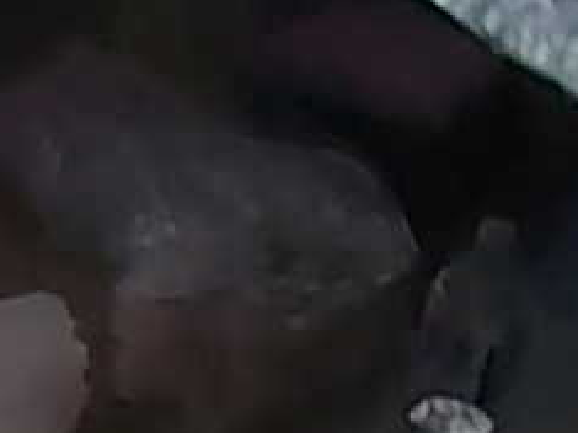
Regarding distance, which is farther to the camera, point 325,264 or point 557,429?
point 325,264

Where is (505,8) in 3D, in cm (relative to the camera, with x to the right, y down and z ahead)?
(5.2, -5.1, 36.4)

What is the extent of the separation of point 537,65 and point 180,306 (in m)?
0.930

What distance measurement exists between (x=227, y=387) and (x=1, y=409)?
232mm

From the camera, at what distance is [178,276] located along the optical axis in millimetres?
1270

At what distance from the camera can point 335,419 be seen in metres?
1.223

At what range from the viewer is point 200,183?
1.358 m

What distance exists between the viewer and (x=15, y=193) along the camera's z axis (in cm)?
153.7

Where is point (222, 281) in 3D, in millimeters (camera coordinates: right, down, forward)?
(-59, 58, 1274)

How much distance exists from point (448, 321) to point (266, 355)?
16.2 cm

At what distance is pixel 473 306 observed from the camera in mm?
1200

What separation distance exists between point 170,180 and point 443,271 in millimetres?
274

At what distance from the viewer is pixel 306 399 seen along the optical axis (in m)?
1.238

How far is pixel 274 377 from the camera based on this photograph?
1246 mm

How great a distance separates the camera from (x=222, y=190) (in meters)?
1.380

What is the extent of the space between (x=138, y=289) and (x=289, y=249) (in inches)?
5.56

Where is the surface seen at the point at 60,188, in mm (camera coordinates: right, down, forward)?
(-242, -31, 1502)

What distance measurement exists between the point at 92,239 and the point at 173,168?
0.111 m

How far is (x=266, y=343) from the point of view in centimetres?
126.0
